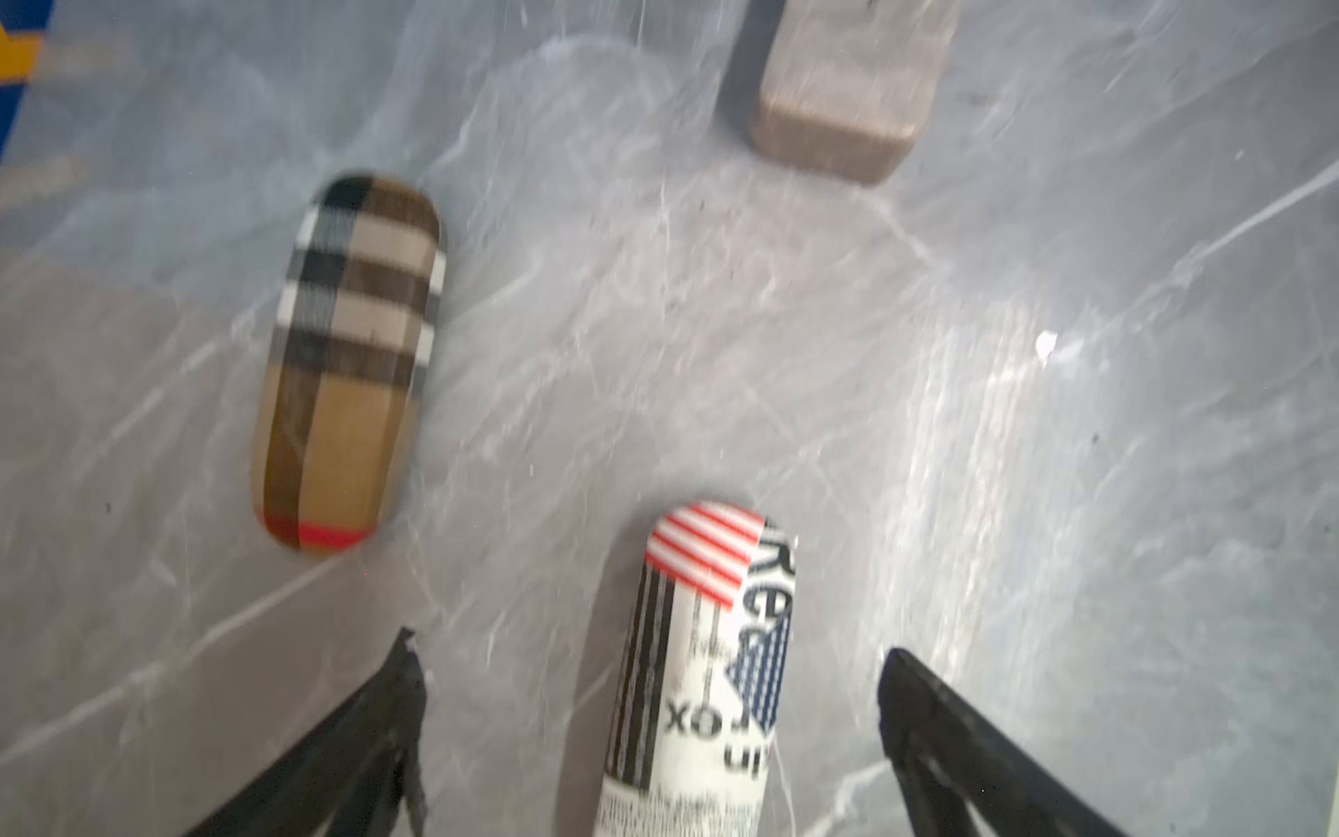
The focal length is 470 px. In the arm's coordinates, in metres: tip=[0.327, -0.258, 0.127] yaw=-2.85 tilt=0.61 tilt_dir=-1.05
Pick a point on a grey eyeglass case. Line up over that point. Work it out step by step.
Grey eyeglass case: pixel (849, 86)
Where the gripper would land: (690, 585)
Gap right in the image ≈ 0.065 m
Gap up in the image ≈ 0.178 m
Image right, in the arm's axes = (cos(yaw), sin(yaw)) = (cos(-2.85), sin(-2.85)) = (-0.958, -0.287)
Image up, in the arm's axes = (-sin(yaw), cos(yaw)) = (0.287, -0.958)
Move = gap right · image right + gap up · image up = 0.065 · (-0.958, -0.287) + 0.178 · (0.287, -0.958) = (-0.011, -0.189) m
New position = tip + move = (0.327, -0.258) + (-0.011, -0.189) = (0.316, -0.447) m
Distance to move = √((-0.011)² + (-0.189)²) = 0.189 m
Lined up already (within 0.02 m)? 0.189 ≥ 0.02, so no
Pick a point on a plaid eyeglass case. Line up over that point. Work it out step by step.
Plaid eyeglass case: pixel (346, 361)
Where the gripper would land: (690, 585)
Gap right in the image ≈ -0.143 m
Gap up in the image ≈ 0.081 m
Image right, in the arm's axes = (cos(yaw), sin(yaw)) = (cos(-2.85), sin(-2.85)) = (-0.958, -0.287)
Image up, in the arm's axes = (-sin(yaw), cos(yaw)) = (0.287, -0.958)
Move = gap right · image right + gap up · image up = -0.143 · (-0.958, -0.287) + 0.081 · (0.287, -0.958) = (0.160, -0.037) m
New position = tip + move = (0.327, -0.258) + (0.160, -0.037) = (0.487, -0.295) m
Distance to move = √(0.160² + (-0.037)²) = 0.164 m
Lined up already (within 0.02 m)? 0.164 ≥ 0.02, so no
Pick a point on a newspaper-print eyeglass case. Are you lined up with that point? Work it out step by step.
Newspaper-print eyeglass case: pixel (694, 674)
Where the gripper would land: (690, 585)
Gap right in the image ≈ 0.002 m
Gap up in the image ≈ -0.029 m
Image right, in the arm's axes = (cos(yaw), sin(yaw)) = (cos(-2.85), sin(-2.85)) = (-0.958, -0.287)
Image up, in the arm's axes = (-sin(yaw), cos(yaw)) = (0.287, -0.958)
Move = gap right · image right + gap up · image up = 0.002 · (-0.958, -0.287) + (-0.029) · (0.287, -0.958) = (-0.010, 0.027) m
New position = tip + move = (0.327, -0.258) + (-0.010, 0.027) = (0.317, -0.231) m
Distance to move = √((-0.010)² + 0.027²) = 0.029 m
Lined up (within 0.02 m)? 0.029 ≥ 0.02, so no
